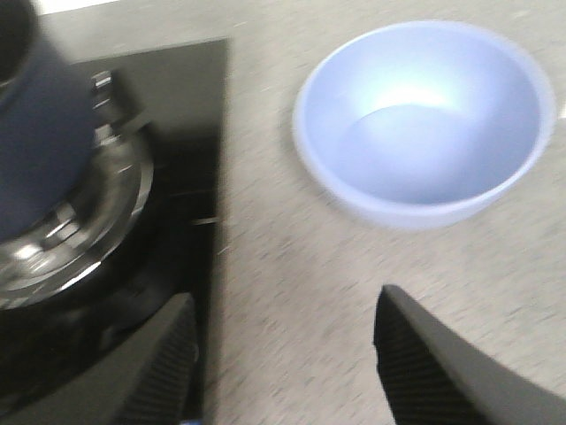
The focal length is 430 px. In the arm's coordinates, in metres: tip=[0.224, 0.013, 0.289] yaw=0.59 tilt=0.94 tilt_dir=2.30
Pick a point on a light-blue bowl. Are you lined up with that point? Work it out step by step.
Light-blue bowl: pixel (421, 119)
Where the gripper would land, going straight down: (344, 406)
Offset right in the picture ~ 0.081 m
Offset up in the picture ~ 0.196 m
Picture right, in the arm's axes = (cos(yaw), sin(yaw)) = (cos(0.59), sin(0.59)) = (0.831, 0.556)
Picture up, in the arm's axes = (-sin(yaw), cos(yaw)) = (-0.556, 0.831)
Move = offset right * picture right + offset up * picture up = 0.081 * (0.831, 0.556) + 0.196 * (-0.556, 0.831) = (-0.042, 0.208) m
New position = tip + move = (0.224, 0.013) + (-0.042, 0.208) = (0.182, 0.221) m
Length of the move = sqrt((-0.042)**2 + 0.208**2) = 0.212 m
Lined up (within 0.02 m)? 0.212 >= 0.02, so no
